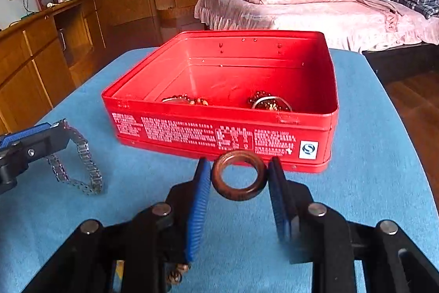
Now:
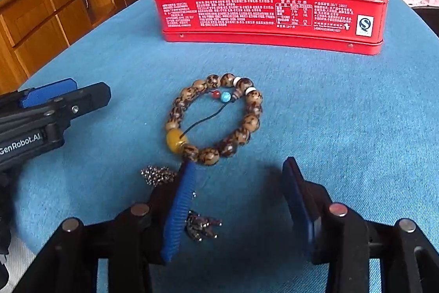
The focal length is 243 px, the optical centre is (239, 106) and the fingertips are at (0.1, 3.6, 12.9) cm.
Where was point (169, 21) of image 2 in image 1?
[120, 128]
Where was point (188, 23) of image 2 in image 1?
[137, 133]
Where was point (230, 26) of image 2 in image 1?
[175, 143]
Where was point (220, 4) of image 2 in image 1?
[162, 123]
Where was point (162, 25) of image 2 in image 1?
[114, 128]
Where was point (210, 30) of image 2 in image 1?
[158, 142]
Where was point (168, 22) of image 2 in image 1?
[119, 128]
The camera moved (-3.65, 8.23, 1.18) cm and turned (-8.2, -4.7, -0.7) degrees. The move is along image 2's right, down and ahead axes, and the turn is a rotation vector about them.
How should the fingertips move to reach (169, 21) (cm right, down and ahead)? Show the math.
Match in image 1: (120, 128)
Lens distortion: too large to triangulate
Depth: about 25.4 cm
Right of the camera: about -7.9 cm
Down from the camera: about -9.6 cm
From the fingertips = (right, down, depth) - fingertips = (-7.9, -9.6, 25.4) - (0.1, 3.6, 12.9) = (-8.0, -13.2, 12.5) cm
Would closing now pinch that exact spot? no
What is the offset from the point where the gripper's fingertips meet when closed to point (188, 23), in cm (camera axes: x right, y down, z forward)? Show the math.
Match in image 1: (137, 133)
Lens distortion: too large to triangulate
Depth: about 24.8 cm
Right of the camera: about -5.6 cm
Down from the camera: about -9.1 cm
From the fingertips = (right, down, depth) - fingertips = (-5.6, -9.1, 24.8) - (0.1, 3.6, 12.9) = (-5.7, -12.7, 11.9) cm
Would closing now pinch that exact spot? no
